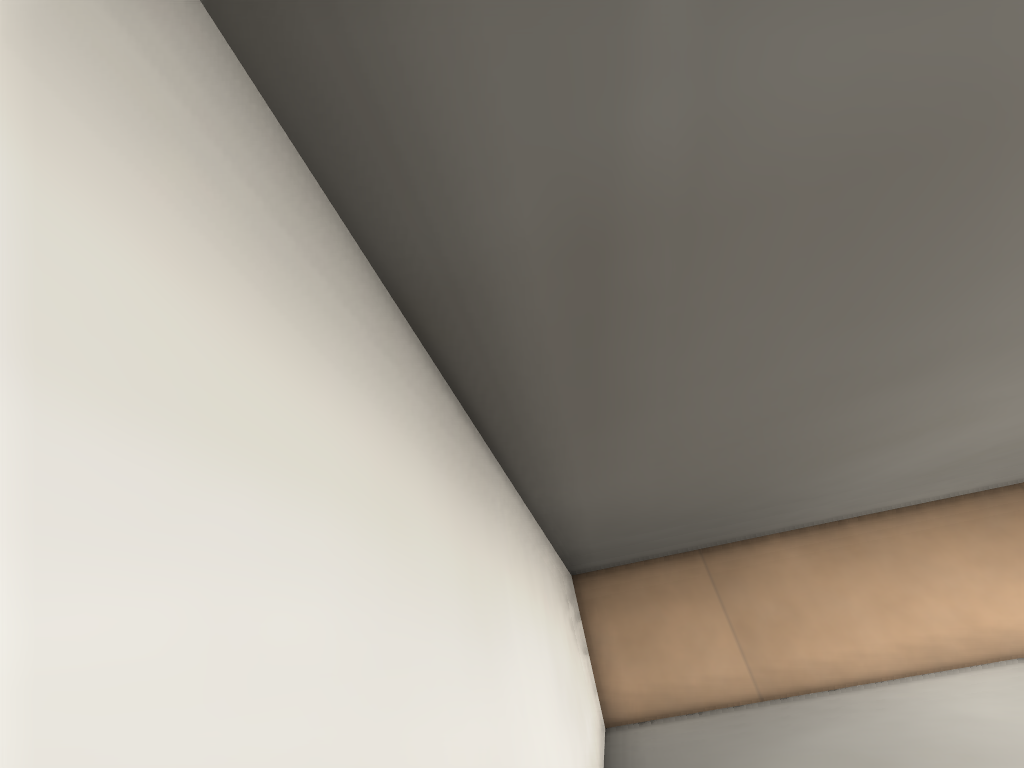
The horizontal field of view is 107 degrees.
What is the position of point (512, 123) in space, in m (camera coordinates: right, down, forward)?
(0.000, -0.057, 0.082)

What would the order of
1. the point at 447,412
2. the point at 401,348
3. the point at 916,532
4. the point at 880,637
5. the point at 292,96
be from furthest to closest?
the point at 916,532 → the point at 880,637 → the point at 447,412 → the point at 401,348 → the point at 292,96

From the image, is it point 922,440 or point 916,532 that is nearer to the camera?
point 922,440

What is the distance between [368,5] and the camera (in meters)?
0.06

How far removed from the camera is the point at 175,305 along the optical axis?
4.3cm

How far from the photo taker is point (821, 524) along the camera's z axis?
61.8 centimetres

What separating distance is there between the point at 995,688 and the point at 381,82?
72.6cm

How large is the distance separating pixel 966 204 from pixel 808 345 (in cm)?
6.7

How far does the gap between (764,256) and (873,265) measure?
0.160ft

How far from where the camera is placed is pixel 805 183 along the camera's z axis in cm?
10.5

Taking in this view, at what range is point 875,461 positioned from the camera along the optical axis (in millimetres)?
355

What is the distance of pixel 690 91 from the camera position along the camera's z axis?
8.2 centimetres

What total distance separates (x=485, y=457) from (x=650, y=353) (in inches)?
3.69

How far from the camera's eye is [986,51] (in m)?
0.09

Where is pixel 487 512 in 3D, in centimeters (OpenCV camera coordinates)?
(-1.1, 5.7, 16.6)

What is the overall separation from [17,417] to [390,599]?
0.06 meters

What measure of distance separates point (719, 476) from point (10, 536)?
14.34 inches

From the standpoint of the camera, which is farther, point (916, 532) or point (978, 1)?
point (916, 532)

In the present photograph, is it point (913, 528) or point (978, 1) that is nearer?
point (978, 1)

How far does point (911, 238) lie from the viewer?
0.13 metres

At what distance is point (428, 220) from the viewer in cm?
9.7

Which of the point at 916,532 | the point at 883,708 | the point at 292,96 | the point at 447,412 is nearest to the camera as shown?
the point at 292,96

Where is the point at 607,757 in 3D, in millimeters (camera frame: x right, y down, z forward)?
(104, 407, 409)
